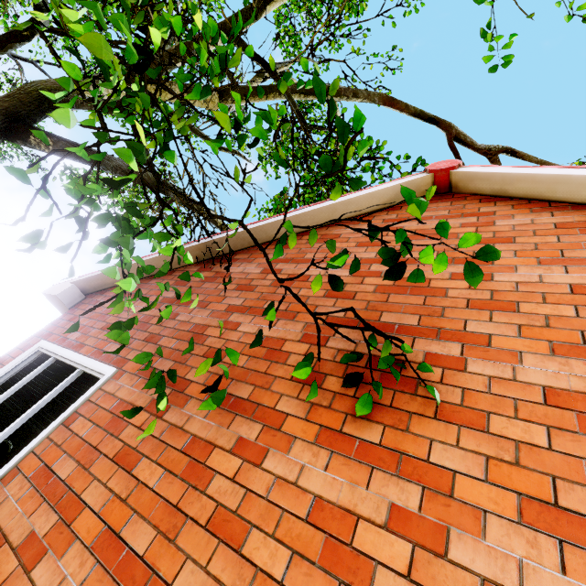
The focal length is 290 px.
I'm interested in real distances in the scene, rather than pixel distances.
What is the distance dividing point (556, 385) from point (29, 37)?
6.33 meters

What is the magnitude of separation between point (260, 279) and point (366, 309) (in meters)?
1.52

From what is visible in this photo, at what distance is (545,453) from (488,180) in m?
3.25

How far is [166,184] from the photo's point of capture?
17.3 ft

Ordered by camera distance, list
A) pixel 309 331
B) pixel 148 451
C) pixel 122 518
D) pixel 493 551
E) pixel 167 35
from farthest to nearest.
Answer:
pixel 167 35 > pixel 309 331 > pixel 148 451 > pixel 122 518 > pixel 493 551

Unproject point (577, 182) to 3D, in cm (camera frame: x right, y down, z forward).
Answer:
(279, -108, 288)

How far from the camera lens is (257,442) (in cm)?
190

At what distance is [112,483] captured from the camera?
197 cm

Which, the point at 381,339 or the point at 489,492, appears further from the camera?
the point at 381,339

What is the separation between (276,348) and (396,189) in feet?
9.74

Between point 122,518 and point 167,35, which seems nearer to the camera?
point 122,518

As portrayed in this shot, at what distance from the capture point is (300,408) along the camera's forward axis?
2.01m

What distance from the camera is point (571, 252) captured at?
2.45m

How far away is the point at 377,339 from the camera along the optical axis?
2305mm

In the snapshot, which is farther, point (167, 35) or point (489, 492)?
point (167, 35)

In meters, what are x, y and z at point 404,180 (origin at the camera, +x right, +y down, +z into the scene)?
(1.56, -1.57, 4.11)

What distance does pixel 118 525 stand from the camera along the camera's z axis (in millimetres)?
1738

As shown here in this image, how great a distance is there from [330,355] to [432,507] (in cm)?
113

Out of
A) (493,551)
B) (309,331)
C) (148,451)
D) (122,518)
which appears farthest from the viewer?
(309,331)

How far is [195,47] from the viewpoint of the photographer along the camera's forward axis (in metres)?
3.20

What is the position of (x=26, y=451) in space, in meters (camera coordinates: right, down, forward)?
(-2.20, 1.31, 2.41)

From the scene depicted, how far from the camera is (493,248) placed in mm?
1509

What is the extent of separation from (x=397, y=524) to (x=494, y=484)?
492mm
